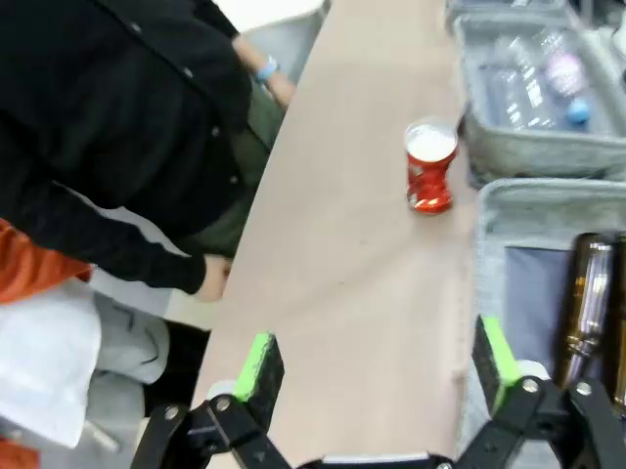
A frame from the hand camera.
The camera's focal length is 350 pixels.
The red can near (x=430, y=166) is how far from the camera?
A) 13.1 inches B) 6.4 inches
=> A
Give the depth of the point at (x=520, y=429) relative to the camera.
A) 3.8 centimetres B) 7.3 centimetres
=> B
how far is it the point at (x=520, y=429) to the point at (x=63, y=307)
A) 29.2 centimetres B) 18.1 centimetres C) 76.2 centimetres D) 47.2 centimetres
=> C
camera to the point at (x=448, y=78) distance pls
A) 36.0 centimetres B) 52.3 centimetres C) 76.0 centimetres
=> B
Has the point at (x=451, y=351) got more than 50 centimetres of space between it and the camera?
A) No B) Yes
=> A
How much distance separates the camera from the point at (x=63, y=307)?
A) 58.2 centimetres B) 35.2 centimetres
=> A
